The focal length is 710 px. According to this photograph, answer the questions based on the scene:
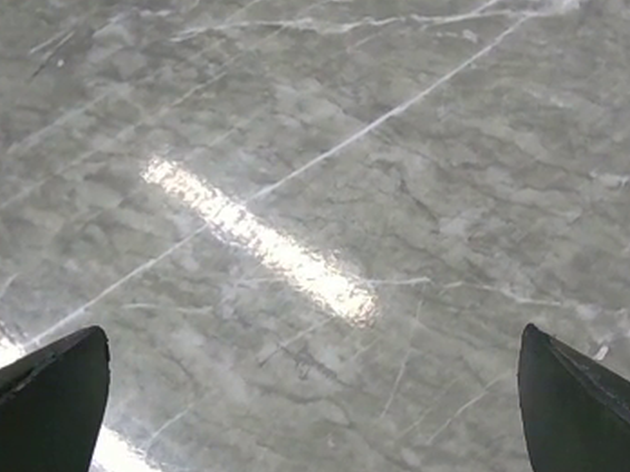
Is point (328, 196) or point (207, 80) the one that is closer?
point (328, 196)

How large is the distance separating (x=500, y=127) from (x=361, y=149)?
0.230ft

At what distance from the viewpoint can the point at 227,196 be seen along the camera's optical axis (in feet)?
1.21

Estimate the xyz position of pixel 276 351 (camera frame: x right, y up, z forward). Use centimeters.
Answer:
(-1.8, -5.5, 33.5)

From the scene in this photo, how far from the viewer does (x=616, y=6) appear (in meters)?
0.36

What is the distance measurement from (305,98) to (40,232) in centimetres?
15.7

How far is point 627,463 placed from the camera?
9.0 cm

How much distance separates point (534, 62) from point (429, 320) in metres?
0.14

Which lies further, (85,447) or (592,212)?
(592,212)

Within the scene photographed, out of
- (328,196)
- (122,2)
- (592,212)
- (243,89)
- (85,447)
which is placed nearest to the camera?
(85,447)

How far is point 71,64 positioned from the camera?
413 millimetres

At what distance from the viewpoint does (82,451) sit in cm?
13.4

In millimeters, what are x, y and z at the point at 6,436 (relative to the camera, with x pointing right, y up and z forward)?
(-45, -30, 104)

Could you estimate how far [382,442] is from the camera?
12.33 inches

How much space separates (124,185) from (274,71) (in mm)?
101

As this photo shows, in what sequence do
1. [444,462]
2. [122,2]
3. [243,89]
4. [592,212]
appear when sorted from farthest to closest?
[122,2] → [243,89] → [592,212] → [444,462]

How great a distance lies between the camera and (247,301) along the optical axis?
13.64 inches

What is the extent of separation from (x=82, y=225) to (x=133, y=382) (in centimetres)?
9.0

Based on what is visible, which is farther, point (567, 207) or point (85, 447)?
point (567, 207)

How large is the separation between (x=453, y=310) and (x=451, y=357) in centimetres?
2.2

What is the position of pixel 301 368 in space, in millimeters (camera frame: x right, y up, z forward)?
(-6, -62, 331)

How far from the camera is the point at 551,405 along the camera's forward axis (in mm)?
123

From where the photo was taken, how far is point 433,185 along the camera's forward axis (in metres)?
0.35
